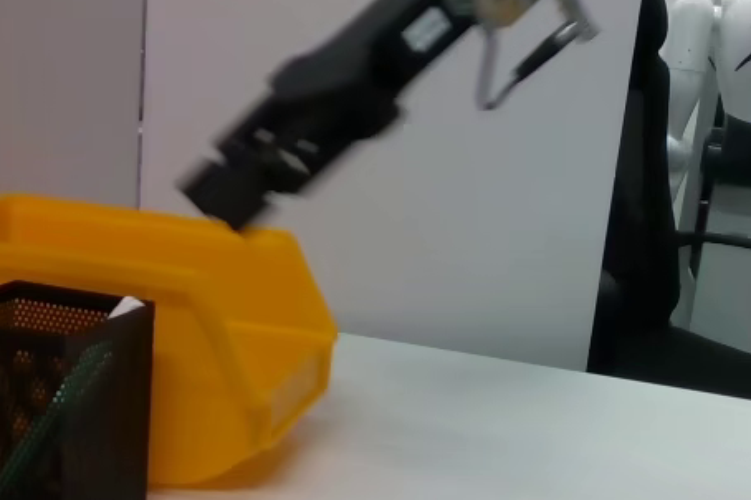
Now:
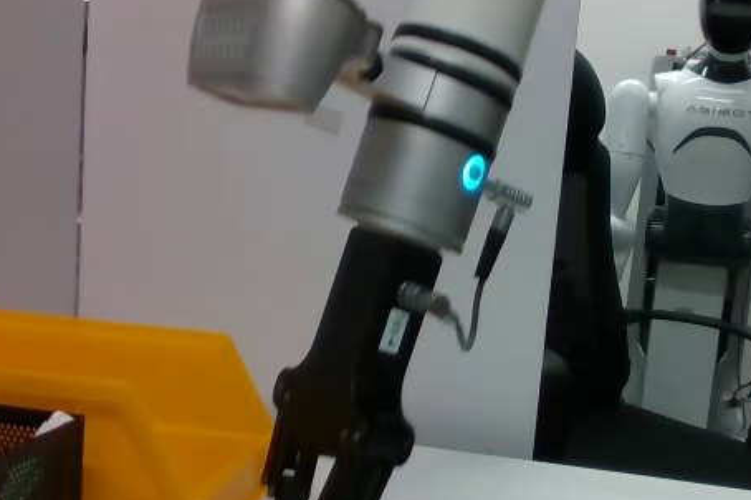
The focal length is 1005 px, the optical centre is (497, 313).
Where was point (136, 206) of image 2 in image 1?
[197, 104]
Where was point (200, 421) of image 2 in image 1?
[263, 317]
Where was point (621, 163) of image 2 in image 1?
[680, 80]
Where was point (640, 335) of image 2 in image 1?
[691, 259]
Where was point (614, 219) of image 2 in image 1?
[671, 139]
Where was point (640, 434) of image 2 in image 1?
[688, 357]
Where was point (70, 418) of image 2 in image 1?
[140, 303]
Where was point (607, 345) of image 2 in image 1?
[659, 266]
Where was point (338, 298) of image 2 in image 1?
moved
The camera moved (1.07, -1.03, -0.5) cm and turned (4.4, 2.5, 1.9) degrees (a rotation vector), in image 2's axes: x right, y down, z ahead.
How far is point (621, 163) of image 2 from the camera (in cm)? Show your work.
Match in image 1: (680, 80)
Lens distortion: small
With the camera's turn undone = (680, 80) rotated by (-4.4, -2.5, -1.9) degrees = (626, 156)
Disparity in y = 156 - 163 = -7 px, too small to triangulate
Depth by eye ≈ 236.9 cm
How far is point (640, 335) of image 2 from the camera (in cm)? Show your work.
Match in image 1: (691, 259)
Lens distortion: small
With the camera's turn undone = (691, 259) rotated by (-4.4, -2.5, -1.9) degrees = (645, 331)
Disparity in x = 645 - 640 = 5 px, too small to triangulate
Depth by eye ≈ 259.4 cm
